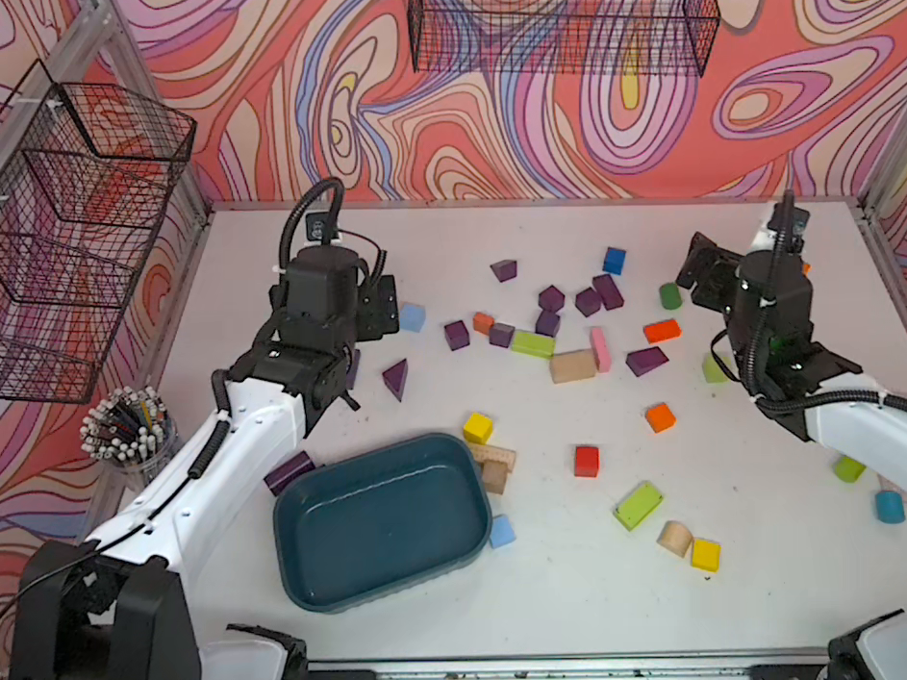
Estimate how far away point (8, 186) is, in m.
0.742
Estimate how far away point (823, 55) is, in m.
1.050
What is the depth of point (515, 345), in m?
1.040
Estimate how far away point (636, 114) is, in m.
1.140
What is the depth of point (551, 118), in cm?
114.7
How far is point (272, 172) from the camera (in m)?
1.214
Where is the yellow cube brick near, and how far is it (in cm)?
(706, 556), 85.3 cm
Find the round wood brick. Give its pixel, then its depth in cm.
(675, 536), 86.1 cm
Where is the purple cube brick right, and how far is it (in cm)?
(610, 294), 109.6 cm
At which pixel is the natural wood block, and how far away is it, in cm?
(568, 366), 101.7 cm
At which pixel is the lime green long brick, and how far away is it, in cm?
(541, 346), 103.9 cm
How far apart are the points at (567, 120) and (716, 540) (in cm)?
65.9
